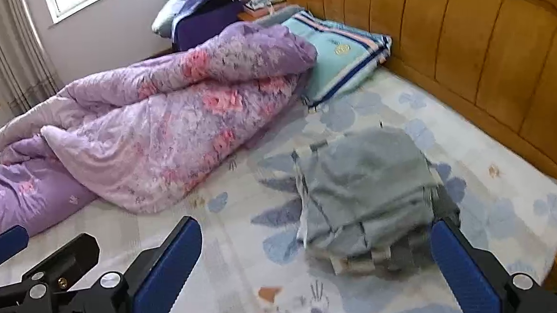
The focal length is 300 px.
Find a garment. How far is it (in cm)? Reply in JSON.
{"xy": [371, 195], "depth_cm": 56.5}
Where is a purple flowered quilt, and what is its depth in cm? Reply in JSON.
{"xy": [134, 136], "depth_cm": 83.9}
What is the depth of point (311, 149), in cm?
72.9
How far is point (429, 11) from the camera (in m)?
0.850
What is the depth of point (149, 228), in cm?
73.8
